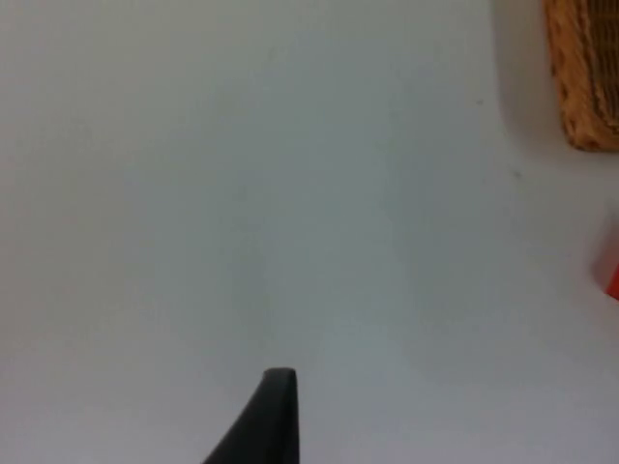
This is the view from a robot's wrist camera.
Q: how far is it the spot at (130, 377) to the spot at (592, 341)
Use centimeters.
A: distance from the spot at (130, 377) to the spot at (592, 341) is roughly 29.6 centimeters
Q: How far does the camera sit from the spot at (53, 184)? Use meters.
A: The camera is separated from the spot at (53, 184) by 0.380 meters.
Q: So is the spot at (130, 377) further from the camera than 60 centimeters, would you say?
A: nope
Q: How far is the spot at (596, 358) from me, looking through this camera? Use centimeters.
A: Relative to the camera, the spot at (596, 358) sits at a depth of 39.2 centimeters.
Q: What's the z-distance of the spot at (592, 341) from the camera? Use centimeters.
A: The camera is separated from the spot at (592, 341) by 39.5 centimeters.
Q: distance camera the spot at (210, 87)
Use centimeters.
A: The spot at (210, 87) is at a depth of 41.3 centimeters.
